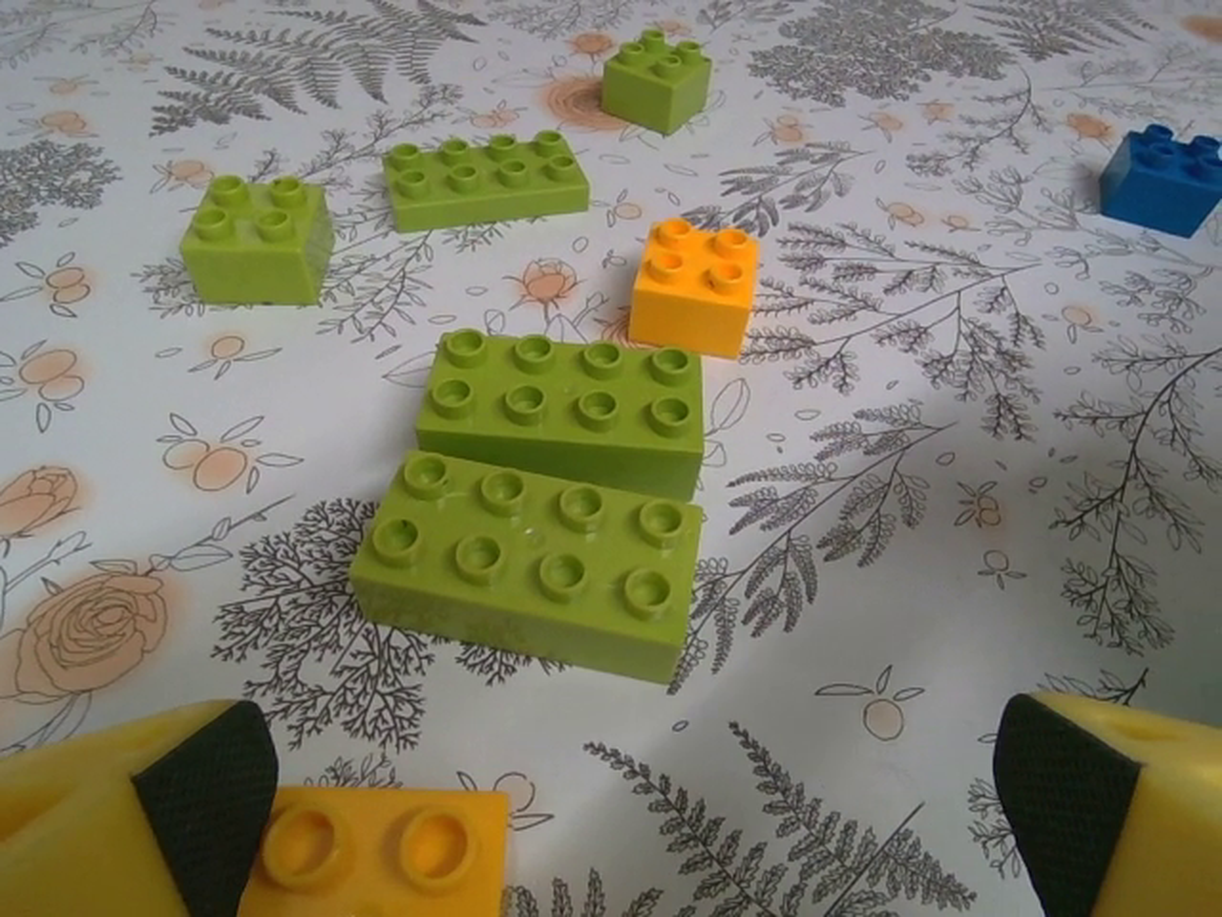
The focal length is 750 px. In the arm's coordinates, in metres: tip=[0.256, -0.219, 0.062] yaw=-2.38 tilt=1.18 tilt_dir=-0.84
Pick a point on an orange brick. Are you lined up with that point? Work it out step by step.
Orange brick: pixel (363, 849)
Going straight down, the gripper lands at: (611, 838)
Offset right in the image ≈ -0.033 m
Offset up in the image ≈ -0.011 m
Image right, in the arm's axes = (cos(yaw), sin(yaw)) = (cos(-2.38), sin(-2.38)) = (-0.724, -0.690)
Image up, in the arm's axes = (-sin(yaw), cos(yaw)) = (0.690, -0.724)
Move = offset right · image right + offset up · image up = -0.033 · (-0.724, -0.690) + (-0.011) · (0.690, -0.724) = (0.016, 0.031) m
Target = tip + move = (0.256, -0.219) + (0.016, 0.031) = (0.272, -0.188) m
Length of the move = √(0.016² + 0.031²) = 0.035 m
Lined up (within 0.02 m)? 0.035 ≥ 0.02, so no
